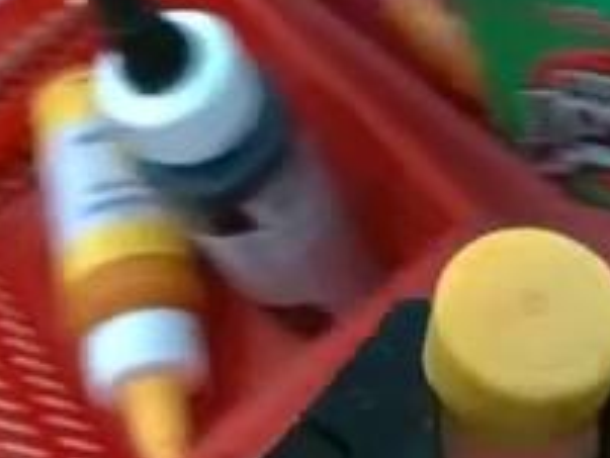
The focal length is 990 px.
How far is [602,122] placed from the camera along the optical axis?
0.569 ft

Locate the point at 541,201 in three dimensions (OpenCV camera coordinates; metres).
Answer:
(0.046, -0.005, 0.188)

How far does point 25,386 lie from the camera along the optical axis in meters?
0.248

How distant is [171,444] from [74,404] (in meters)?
0.040

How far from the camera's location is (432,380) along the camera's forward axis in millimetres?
84

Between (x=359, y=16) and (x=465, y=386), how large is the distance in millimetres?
170

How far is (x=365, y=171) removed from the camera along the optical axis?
0.229m

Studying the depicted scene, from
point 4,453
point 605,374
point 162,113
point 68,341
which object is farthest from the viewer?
point 68,341

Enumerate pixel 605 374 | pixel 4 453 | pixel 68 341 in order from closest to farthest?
pixel 605 374 → pixel 4 453 → pixel 68 341

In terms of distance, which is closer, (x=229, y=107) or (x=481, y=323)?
(x=481, y=323)

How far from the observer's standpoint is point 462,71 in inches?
8.14

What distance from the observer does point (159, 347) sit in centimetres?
23.6

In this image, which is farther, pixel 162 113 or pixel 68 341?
pixel 68 341

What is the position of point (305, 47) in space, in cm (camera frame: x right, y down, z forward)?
(0.0, -4.2, 22.7)

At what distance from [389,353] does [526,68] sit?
3.83 inches

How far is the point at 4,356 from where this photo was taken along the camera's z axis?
25.2cm

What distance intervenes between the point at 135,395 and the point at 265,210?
0.201 ft

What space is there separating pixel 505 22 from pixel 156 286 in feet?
0.383

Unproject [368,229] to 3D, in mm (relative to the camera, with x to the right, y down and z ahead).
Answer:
(16, 0, 241)

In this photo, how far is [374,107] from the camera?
0.214 metres

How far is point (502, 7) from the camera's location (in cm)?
16.0

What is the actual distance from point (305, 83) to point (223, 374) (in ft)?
0.251
